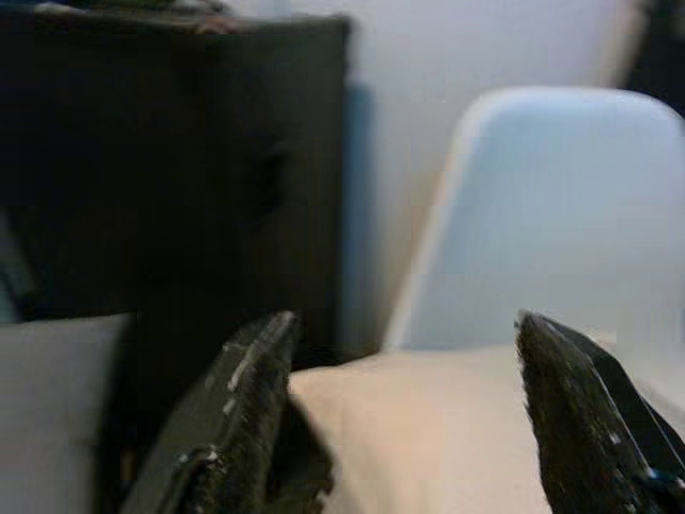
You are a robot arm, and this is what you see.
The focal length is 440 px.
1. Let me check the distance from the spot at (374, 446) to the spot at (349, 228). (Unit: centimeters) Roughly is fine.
55 cm
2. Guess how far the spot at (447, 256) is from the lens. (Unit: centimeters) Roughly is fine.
43 cm
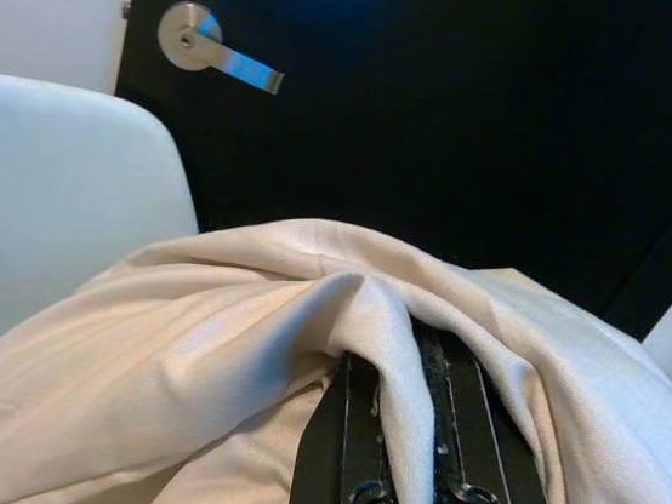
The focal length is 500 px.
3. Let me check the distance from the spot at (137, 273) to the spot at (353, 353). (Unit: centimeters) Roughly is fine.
9 cm
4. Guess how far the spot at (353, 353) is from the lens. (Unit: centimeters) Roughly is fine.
8 cm
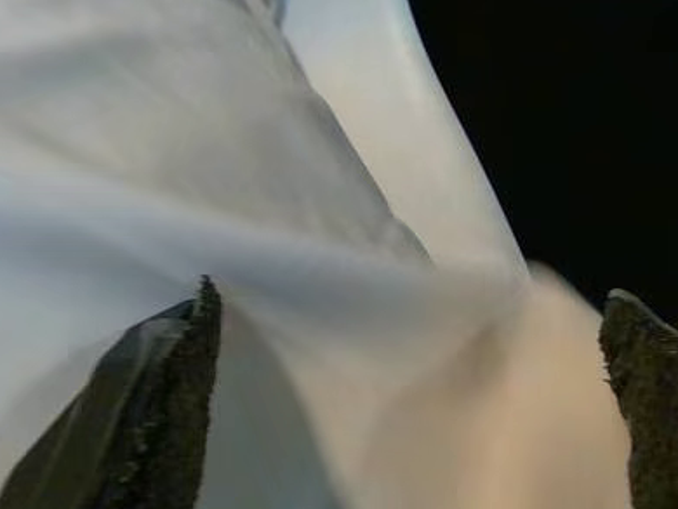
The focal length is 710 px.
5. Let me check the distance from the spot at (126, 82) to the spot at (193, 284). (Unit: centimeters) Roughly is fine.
7 cm
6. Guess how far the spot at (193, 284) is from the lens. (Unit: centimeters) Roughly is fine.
12 cm
